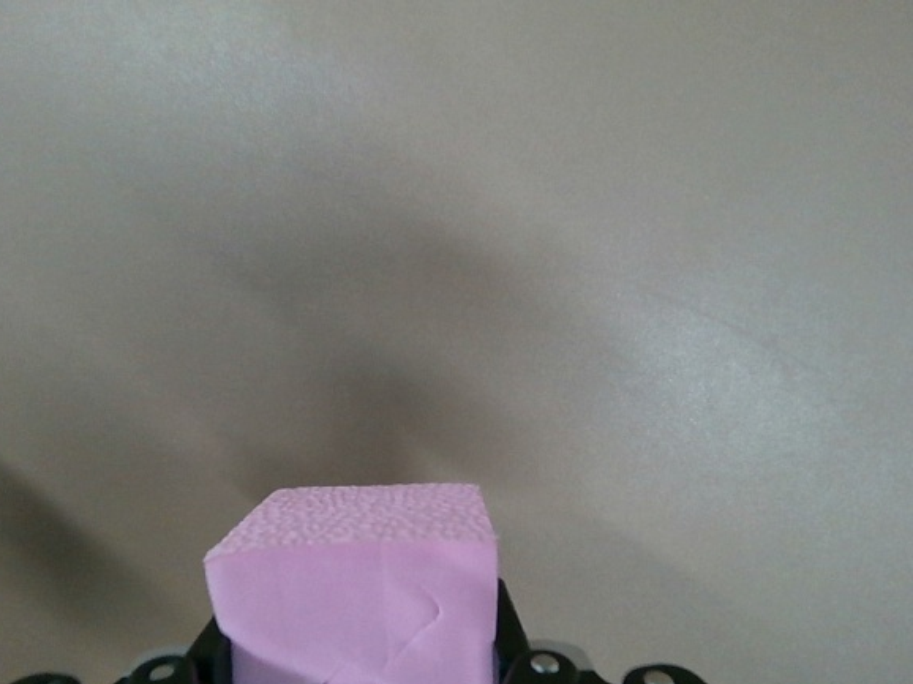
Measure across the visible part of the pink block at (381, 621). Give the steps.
Actual span: about 5.7 cm
Edge pixels: (218, 621), (495, 621)
Apparent span = 495 - 218 = 277 px
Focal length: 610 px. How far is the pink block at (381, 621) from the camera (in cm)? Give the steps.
Depth = focal length * actual span / apparent span = 610 * 5.7 / 277 = 12.6 cm
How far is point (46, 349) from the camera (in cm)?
29.2
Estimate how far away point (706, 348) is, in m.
0.24
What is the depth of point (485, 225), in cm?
24.6
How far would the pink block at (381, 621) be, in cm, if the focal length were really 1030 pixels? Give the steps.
Depth = focal length * actual span / apparent span = 1030 * 5.7 / 277 = 21.2 cm
